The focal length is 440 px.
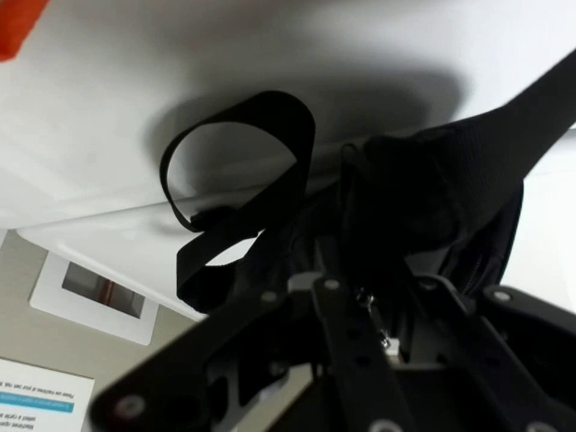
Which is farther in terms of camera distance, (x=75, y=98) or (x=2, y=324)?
(x=2, y=324)

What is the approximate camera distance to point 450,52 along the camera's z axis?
0.241m

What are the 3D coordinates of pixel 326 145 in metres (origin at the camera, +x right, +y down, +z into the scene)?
(0.027, -0.051, 0.321)

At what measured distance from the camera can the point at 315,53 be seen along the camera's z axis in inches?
9.79

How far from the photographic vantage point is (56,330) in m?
0.672

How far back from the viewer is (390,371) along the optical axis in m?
0.087

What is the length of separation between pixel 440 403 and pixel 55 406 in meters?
0.730

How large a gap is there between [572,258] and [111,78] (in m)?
0.444

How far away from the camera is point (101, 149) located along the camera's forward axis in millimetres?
351

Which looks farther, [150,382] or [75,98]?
[75,98]

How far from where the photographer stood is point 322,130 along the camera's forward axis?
30.7 cm

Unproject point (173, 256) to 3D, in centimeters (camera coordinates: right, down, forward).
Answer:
(-14.2, 5.0, 54.2)

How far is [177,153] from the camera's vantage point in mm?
344

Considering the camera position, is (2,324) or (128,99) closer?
(128,99)

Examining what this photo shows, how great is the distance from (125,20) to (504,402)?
248 millimetres

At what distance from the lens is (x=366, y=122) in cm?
29.6

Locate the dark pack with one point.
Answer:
[414,192]

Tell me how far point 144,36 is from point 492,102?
209 mm
